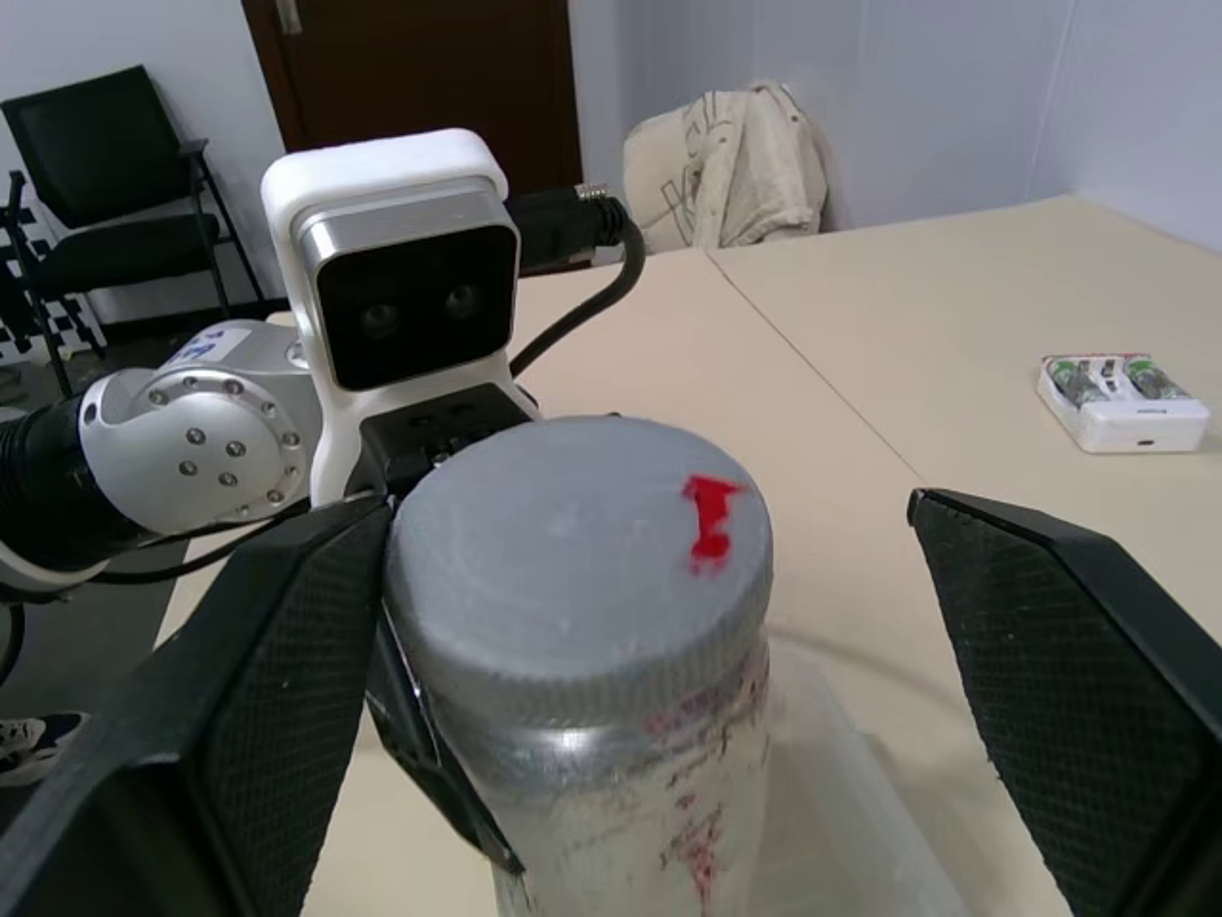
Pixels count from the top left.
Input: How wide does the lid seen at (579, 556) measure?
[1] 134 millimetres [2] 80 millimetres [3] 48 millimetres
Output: 3
